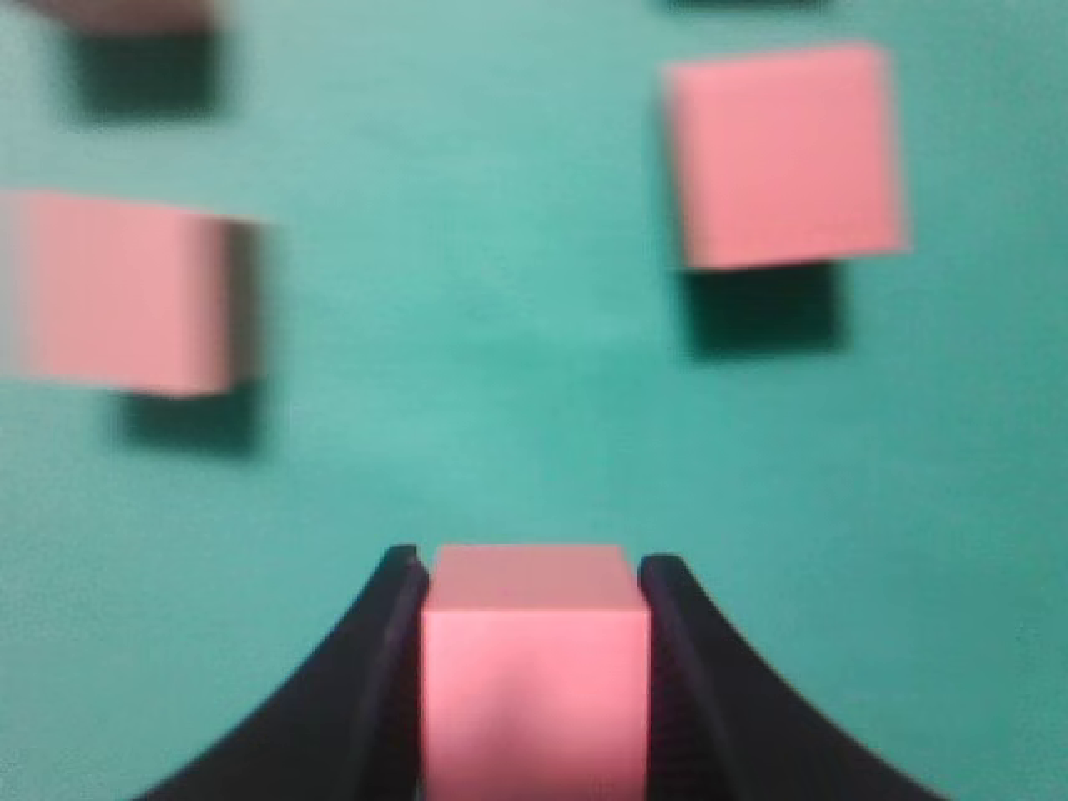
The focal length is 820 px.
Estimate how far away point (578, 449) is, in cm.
16.5
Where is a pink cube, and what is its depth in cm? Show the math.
Position in the image: (534, 668)
Edge pixels: (423, 673), (649, 673)
Apparent size = 649 - 423 = 226 px
True size ≈ 2.9 cm
Distance = focal length * true size / apparent size = 820 * 2.9 / 226 = 10.5 cm
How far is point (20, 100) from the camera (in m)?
0.160
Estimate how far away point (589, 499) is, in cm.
16.6
